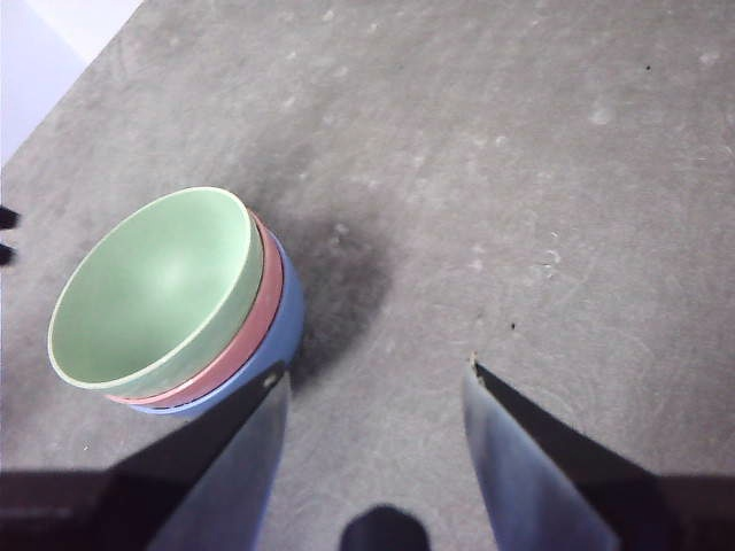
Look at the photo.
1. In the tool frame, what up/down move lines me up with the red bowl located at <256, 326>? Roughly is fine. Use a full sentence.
The up/down offset of the red bowl located at <256, 326> from the tool axis, in gripper coordinates, is 67 millimetres down.
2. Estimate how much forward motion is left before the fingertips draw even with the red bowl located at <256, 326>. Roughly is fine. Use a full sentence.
The approach-axis offset between the TCP and the red bowl located at <256, 326> is 159 millimetres.
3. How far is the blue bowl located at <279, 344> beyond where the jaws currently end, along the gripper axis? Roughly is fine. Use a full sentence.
The blue bowl located at <279, 344> lies ahead of the gripper tips, along the gripper axis, by 173 millimetres.
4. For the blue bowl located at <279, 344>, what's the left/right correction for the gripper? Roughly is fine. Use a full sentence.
The lateral move that lines the hand up with the blue bowl located at <279, 344> is 61 millimetres to the left.
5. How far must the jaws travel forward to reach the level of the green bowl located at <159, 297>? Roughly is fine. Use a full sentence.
The axial distance from the jaws to the green bowl located at <159, 297> is 245 millimetres.
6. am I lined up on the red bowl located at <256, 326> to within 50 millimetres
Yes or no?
No
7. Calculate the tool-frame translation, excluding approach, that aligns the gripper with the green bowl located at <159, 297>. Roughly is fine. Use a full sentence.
Aligning the claw with the green bowl located at <159, 297> in the gripper frame takes 164 millimetres to the left and 87 millimetres down.
